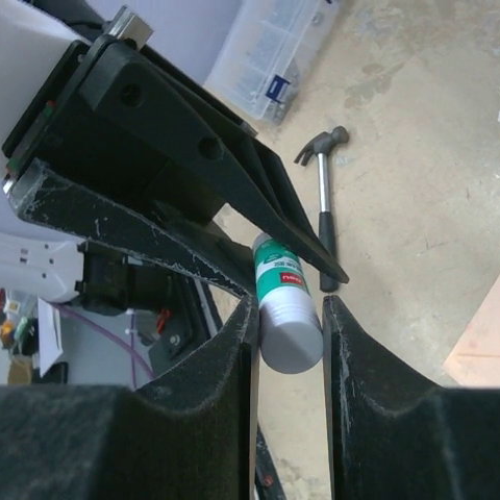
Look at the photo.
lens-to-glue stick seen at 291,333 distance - 13.7 cm
